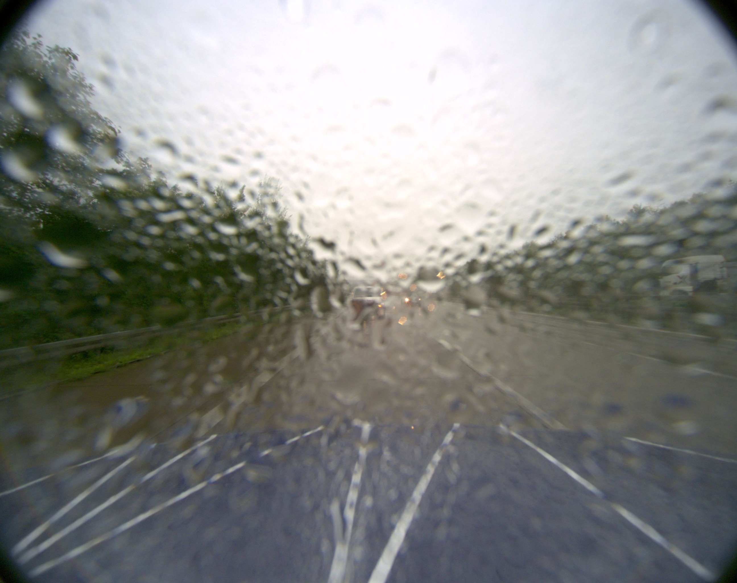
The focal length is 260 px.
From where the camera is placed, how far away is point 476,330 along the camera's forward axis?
953cm

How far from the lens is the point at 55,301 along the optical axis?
29.3 ft

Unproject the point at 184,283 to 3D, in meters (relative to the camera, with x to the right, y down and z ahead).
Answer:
(-9.61, -0.56, 13.45)

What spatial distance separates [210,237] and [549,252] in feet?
202

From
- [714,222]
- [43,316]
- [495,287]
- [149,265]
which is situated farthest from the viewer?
[495,287]

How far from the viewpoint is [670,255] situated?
3125 cm

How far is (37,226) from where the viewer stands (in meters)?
9.05

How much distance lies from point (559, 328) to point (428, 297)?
125 feet

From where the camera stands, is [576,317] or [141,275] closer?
[141,275]

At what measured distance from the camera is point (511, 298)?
2018 cm

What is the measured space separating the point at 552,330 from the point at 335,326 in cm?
905

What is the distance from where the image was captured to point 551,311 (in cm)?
1509

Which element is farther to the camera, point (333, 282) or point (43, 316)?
point (333, 282)

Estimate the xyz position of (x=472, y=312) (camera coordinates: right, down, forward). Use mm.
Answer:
(4488, 789, 11317)

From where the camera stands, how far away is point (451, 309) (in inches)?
715

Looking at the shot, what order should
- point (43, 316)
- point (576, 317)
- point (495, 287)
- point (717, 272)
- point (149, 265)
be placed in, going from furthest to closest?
point (495, 287) > point (717, 272) > point (576, 317) > point (149, 265) > point (43, 316)

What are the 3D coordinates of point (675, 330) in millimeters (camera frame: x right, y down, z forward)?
(10410, 1239, 8814)

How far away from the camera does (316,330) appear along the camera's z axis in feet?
38.8

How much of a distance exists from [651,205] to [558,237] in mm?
15871

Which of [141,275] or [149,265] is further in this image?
[141,275]

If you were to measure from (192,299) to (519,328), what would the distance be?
615 inches

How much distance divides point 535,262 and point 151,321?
6592 cm

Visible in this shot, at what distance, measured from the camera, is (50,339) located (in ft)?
30.1
